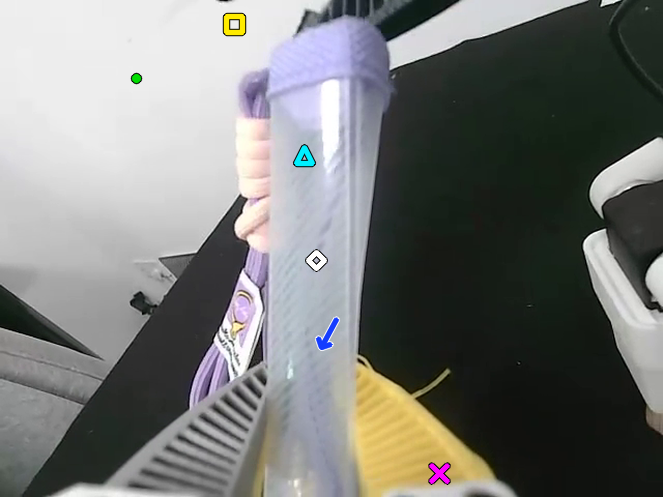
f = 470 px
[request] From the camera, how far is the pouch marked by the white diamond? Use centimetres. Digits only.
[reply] 12.2
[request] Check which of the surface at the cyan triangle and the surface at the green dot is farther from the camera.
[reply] surface at the green dot
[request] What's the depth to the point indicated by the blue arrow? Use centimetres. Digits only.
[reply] 12.4
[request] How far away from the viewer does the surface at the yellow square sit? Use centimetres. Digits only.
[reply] 92.8
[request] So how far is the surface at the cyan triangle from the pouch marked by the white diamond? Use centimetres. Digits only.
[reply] 2.8
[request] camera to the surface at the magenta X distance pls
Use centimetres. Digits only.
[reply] 10.3
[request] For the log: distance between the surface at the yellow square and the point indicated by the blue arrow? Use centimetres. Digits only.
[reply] 94.0
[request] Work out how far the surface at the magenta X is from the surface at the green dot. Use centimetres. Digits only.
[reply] 125.2
